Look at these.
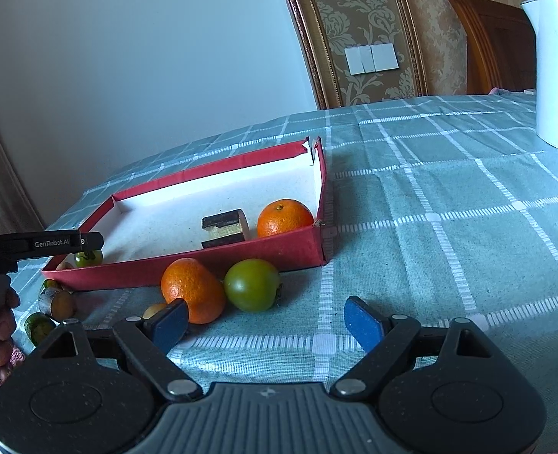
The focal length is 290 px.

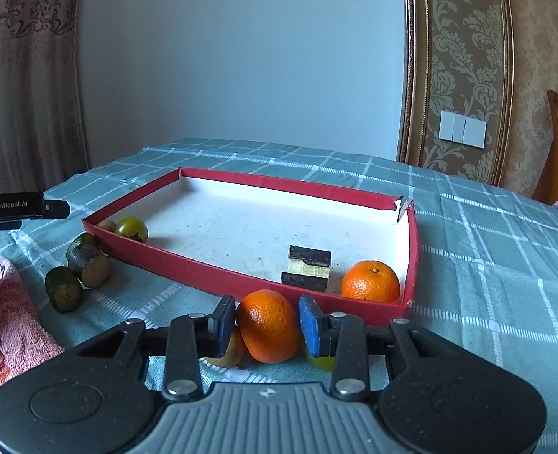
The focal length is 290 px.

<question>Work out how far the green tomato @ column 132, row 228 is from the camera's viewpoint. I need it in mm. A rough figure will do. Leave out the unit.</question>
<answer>252</answer>
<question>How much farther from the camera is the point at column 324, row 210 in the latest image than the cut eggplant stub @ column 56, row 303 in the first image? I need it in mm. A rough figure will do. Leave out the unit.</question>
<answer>145</answer>
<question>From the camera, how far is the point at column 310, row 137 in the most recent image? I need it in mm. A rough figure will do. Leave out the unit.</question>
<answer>888</answer>
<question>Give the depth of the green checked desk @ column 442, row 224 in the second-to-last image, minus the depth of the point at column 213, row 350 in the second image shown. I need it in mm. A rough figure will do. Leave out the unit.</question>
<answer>108</answer>
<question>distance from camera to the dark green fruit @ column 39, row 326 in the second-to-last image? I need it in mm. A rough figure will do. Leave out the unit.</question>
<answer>176</answer>
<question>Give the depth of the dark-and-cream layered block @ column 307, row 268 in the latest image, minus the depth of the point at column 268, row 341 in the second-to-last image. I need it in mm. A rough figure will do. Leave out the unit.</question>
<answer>54</answer>
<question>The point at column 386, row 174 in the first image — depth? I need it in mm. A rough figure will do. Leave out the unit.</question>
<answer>290</answer>
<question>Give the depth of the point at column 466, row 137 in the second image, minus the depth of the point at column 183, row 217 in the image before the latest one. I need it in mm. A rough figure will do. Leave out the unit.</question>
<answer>403</answer>
